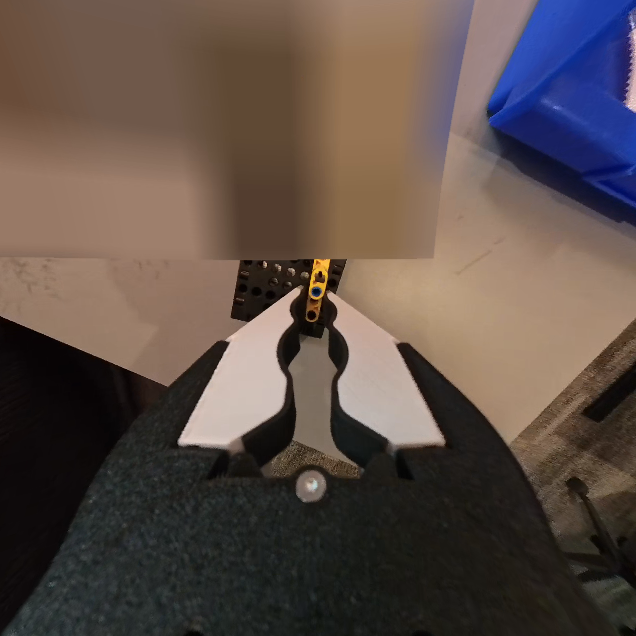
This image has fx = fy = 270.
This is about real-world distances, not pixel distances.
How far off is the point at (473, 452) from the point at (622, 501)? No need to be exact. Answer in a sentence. The direct distance between the point at (622, 501) and the point at (473, 452) works out to 218 cm.
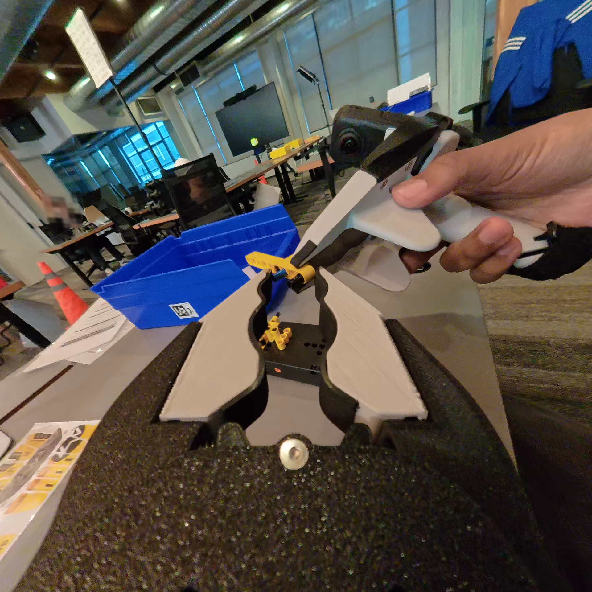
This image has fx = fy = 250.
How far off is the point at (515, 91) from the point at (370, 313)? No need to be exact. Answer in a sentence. The direct distance between the point at (370, 313) and the point at (515, 91) works out to 230 cm.
